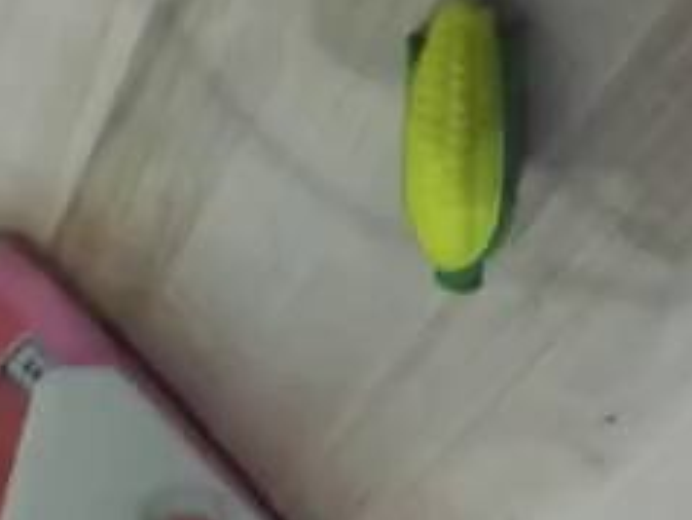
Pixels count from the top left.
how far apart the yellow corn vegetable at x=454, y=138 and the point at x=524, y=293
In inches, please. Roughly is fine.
Just about 3 inches.

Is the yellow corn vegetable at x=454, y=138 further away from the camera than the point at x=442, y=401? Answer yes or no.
no

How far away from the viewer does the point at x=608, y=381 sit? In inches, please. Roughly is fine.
It's 15 inches away.

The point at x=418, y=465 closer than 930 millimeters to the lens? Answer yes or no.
yes

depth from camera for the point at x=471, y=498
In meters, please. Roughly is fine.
It's about 0.41 meters away.

